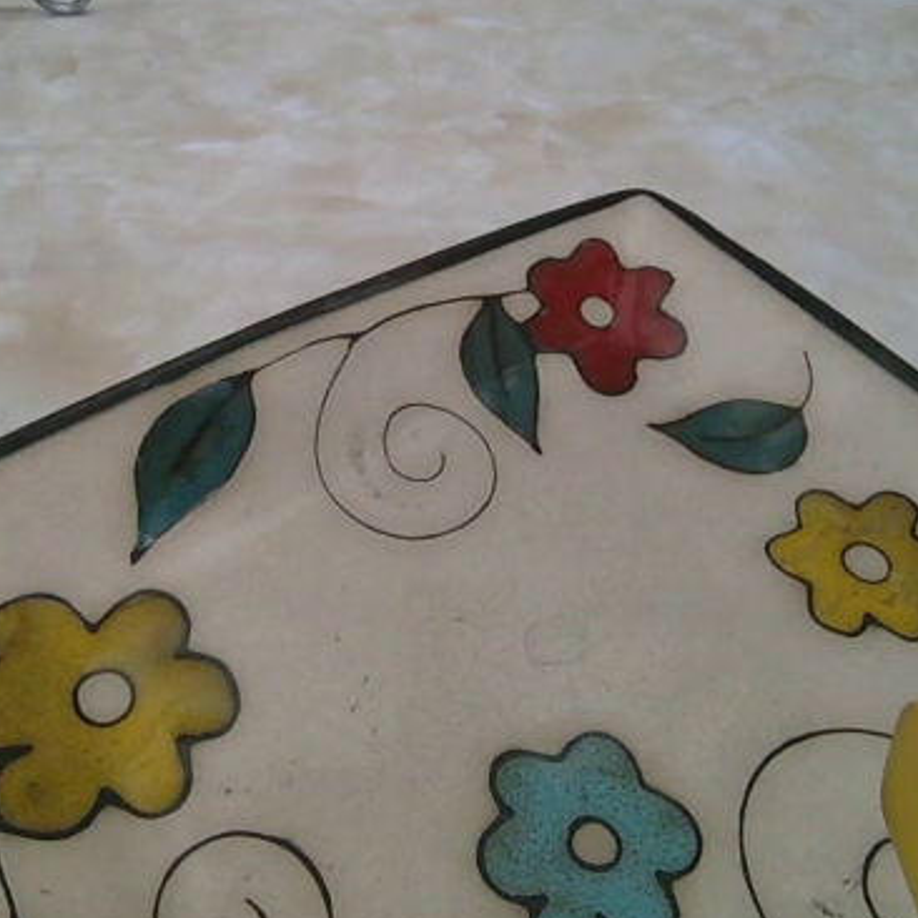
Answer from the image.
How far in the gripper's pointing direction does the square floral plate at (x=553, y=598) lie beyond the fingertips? 0.083 meters.
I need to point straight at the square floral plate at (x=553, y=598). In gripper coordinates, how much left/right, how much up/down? Right 0.028 meters, down 0.046 meters.
